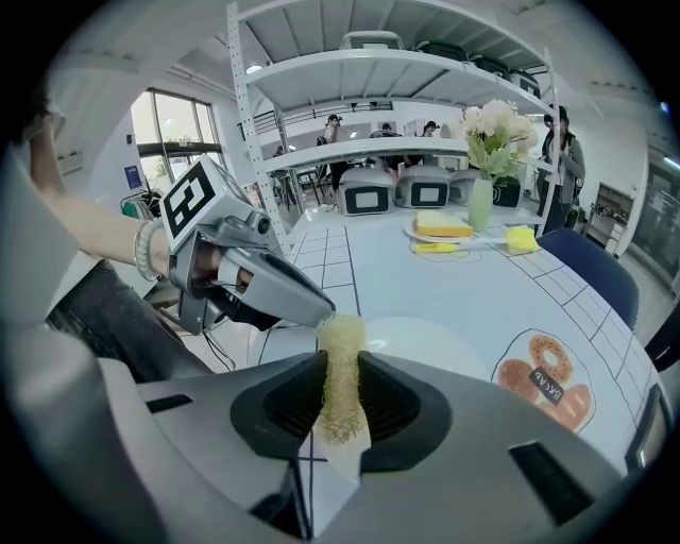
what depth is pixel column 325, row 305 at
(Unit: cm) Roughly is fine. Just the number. 14
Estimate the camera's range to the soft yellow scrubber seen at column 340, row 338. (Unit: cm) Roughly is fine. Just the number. 11
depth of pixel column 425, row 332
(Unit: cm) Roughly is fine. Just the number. 15
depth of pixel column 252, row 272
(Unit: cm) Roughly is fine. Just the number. 11
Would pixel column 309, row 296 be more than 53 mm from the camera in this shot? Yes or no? Yes
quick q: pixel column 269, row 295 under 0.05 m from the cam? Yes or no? No
